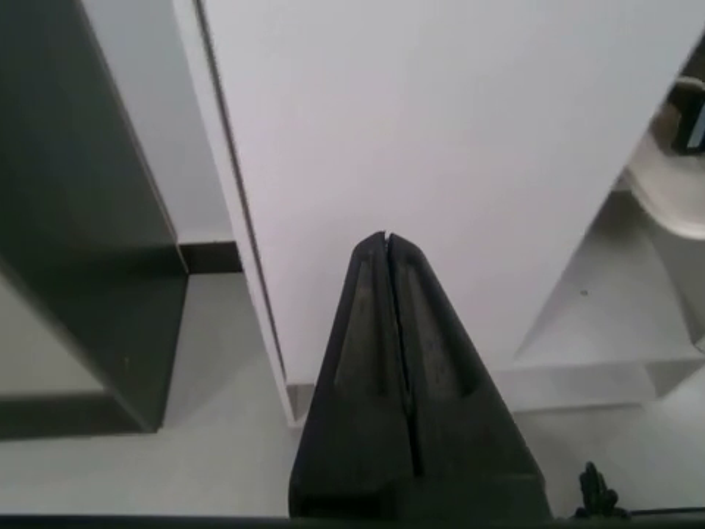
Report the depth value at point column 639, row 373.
583 mm
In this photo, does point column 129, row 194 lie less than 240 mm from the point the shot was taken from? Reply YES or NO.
NO
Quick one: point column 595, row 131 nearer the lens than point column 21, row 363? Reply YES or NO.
YES
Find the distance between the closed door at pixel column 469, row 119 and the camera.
243 mm
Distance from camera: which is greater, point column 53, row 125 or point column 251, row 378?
Point column 251, row 378
